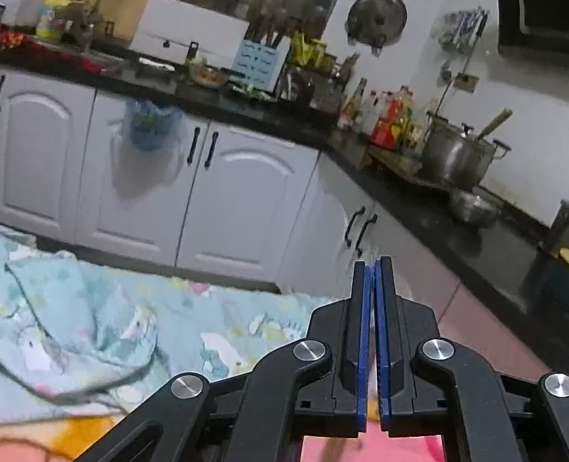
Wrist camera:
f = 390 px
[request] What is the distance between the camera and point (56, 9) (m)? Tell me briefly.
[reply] I'd estimate 1.25 m.
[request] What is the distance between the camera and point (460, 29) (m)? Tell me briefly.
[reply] I'd estimate 1.49 m.
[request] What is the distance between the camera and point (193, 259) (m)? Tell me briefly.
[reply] I'd estimate 1.48 m.
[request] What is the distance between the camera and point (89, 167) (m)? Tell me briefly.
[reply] I'd estimate 1.21 m.
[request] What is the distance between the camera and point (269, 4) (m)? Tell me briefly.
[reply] I'd estimate 1.63 m.
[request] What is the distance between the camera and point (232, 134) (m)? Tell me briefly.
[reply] I'd estimate 1.28 m.
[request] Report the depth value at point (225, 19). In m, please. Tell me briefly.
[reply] 1.57 m, roughly.
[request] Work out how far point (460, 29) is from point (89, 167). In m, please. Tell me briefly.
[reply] Around 1.68 m.
